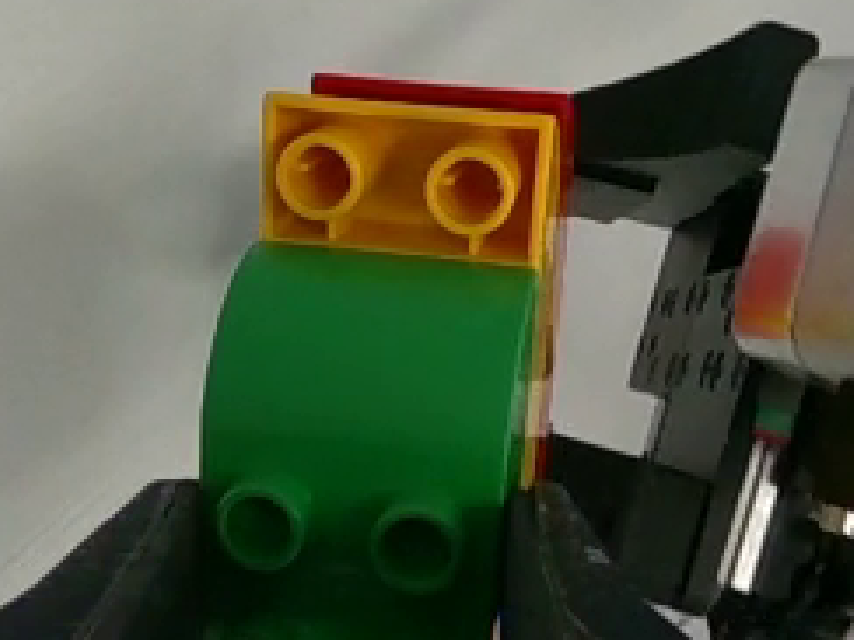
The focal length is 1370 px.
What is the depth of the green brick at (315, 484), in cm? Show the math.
Physical size ≈ 3.0 cm
Edges: (203, 473), (502, 504)
Size in pixels = √((502 − 203)² + (504 − 473)²) = 301 px
Distance = focal length × physical size ÷ size in pixels = 1370 × 3.0 ÷ 301 = 13.7 cm
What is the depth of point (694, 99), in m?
0.243
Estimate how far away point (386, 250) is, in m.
0.148
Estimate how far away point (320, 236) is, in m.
0.150
